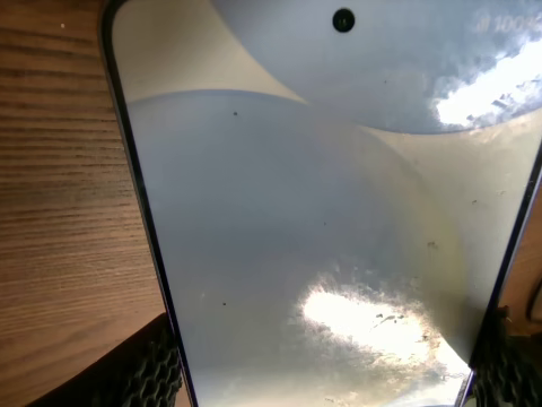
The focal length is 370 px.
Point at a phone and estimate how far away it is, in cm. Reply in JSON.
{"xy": [340, 123], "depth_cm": 6.3}
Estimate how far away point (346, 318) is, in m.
0.085
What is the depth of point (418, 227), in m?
0.073
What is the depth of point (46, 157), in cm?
13.6
